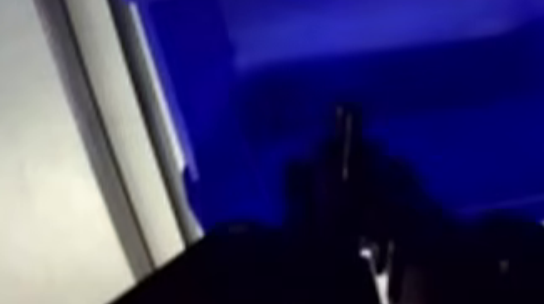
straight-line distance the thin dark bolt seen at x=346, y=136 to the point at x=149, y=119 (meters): 0.13
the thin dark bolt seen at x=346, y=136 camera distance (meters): 0.18
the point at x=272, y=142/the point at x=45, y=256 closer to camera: point at x=272, y=142
